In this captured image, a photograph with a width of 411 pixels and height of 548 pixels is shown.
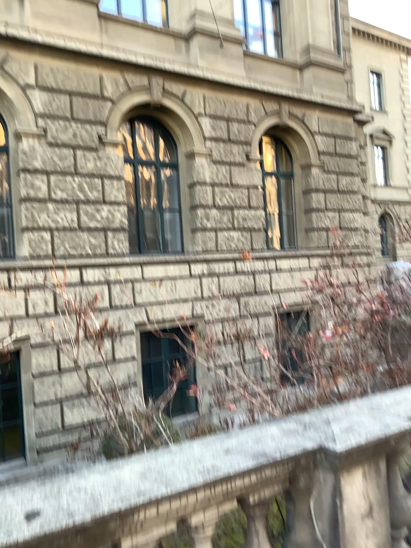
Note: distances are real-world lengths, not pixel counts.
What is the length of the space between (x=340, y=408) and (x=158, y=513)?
1055 millimetres

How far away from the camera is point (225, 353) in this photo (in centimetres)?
235

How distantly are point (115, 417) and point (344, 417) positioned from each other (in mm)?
1104

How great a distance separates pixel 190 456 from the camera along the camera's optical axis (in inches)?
62.4

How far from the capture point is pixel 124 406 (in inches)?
90.1

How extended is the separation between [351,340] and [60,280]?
182 centimetres

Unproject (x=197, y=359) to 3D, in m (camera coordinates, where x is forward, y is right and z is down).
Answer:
(2.18, -0.04, 0.44)

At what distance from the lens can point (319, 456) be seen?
1.78 metres

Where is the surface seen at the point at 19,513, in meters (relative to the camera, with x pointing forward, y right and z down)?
(1.22, -0.50, 0.66)

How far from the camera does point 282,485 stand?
1.73 metres

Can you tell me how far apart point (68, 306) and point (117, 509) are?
2.67 ft

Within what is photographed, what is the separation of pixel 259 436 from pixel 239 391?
0.53m

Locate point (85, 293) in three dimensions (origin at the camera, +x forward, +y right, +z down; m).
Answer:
(2.48, -0.65, 0.14)

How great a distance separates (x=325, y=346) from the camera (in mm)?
2836

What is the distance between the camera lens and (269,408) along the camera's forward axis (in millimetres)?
2186

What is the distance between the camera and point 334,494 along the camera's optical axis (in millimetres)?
1871

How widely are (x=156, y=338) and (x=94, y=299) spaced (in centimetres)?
42

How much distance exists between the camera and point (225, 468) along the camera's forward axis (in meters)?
1.54
